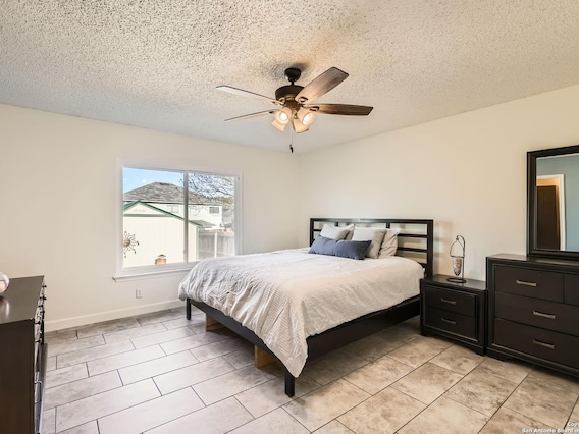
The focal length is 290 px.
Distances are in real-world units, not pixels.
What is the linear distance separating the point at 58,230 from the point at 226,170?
236 centimetres

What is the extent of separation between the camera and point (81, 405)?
2035 mm

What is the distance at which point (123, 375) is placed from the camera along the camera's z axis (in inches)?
96.0

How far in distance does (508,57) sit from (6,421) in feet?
12.9

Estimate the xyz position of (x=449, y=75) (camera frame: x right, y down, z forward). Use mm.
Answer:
(1394, -1236, 2573)

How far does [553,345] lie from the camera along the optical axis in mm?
2457

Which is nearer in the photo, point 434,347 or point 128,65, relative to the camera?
point 128,65

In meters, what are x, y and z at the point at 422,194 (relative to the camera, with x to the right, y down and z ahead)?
(1.76, -0.30, 3.89)

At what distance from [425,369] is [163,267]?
3468 mm

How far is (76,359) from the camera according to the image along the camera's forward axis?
8.85 feet

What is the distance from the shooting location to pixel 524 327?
2.61m

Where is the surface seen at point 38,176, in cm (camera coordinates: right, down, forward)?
(-288, -46, 328)

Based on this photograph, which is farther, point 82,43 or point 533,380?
point 533,380

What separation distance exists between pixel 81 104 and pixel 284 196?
335 cm

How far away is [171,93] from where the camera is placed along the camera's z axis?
2.86 m

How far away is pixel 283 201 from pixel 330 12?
3896 mm

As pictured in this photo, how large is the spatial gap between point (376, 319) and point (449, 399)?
2.79 ft

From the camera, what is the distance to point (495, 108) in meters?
3.24

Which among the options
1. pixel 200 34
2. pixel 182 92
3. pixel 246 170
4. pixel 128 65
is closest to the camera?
pixel 200 34

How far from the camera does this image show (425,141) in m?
3.84

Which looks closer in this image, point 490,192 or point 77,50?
point 77,50

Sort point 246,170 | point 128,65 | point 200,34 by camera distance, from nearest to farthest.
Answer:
point 200,34
point 128,65
point 246,170

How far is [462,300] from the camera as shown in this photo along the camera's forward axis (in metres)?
2.99
